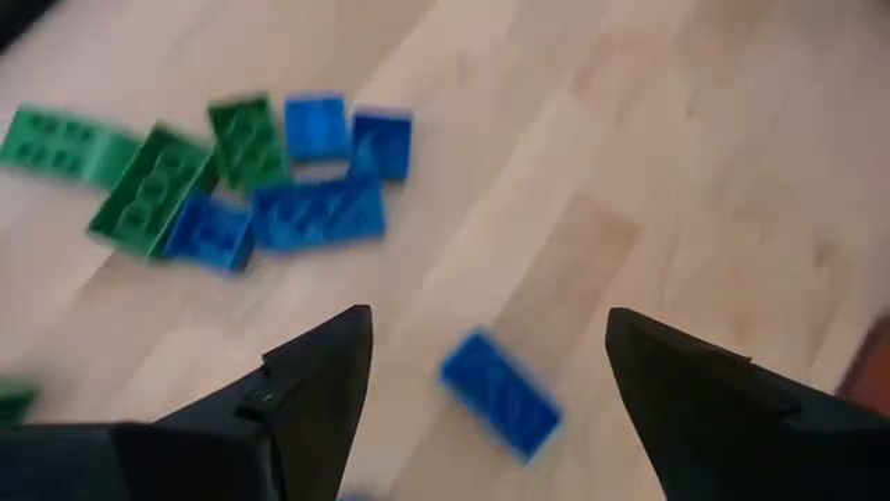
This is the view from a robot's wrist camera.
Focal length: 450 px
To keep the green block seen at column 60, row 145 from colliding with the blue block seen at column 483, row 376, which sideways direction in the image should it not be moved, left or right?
right
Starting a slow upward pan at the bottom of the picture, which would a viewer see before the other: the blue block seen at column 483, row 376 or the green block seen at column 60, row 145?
the blue block
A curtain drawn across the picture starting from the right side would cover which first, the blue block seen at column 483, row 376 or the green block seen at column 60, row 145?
the blue block
